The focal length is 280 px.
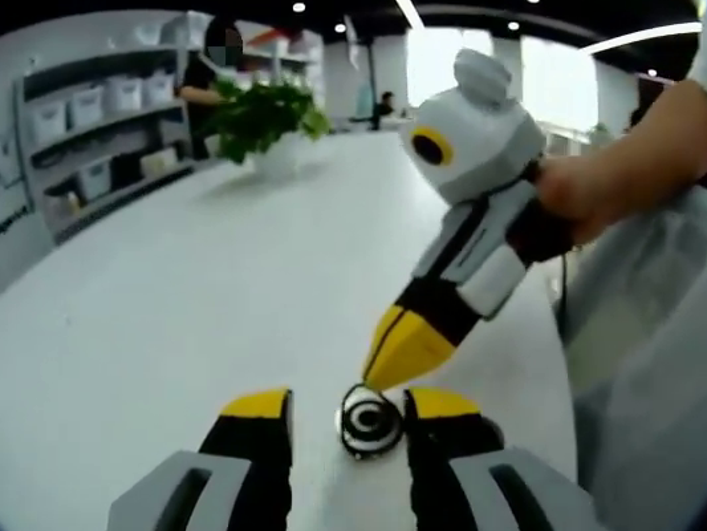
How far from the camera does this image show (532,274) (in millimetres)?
293

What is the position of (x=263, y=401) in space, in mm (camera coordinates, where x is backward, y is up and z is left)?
(-93, -51, 33)

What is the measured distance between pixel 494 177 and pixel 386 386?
0.405ft

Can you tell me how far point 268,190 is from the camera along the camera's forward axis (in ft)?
2.17

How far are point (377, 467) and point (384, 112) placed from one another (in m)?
4.46

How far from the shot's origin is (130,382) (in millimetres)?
184

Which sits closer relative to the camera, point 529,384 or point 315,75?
point 529,384

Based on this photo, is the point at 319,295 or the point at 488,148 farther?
the point at 319,295

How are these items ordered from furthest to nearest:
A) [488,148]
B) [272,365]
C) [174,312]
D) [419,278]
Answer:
[174,312] → [272,365] → [419,278] → [488,148]

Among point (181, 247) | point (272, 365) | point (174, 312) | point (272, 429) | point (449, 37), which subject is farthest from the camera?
point (449, 37)

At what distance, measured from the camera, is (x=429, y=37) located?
3591 mm

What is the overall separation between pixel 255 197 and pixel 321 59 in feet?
14.61

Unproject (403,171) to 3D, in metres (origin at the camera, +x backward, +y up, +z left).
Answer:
(-0.717, 0.248, -0.136)

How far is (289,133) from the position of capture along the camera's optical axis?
0.68m

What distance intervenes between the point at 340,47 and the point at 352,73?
0.60m

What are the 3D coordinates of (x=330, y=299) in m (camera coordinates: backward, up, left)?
(-0.286, -0.034, 0.023)

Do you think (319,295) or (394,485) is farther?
(319,295)

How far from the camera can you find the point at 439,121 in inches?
5.24

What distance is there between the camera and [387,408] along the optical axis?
15.7 cm

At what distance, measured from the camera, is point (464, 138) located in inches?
5.04

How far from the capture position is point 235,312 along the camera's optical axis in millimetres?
273

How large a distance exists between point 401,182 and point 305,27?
15.123 feet

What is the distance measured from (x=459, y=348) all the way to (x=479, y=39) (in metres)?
5.41
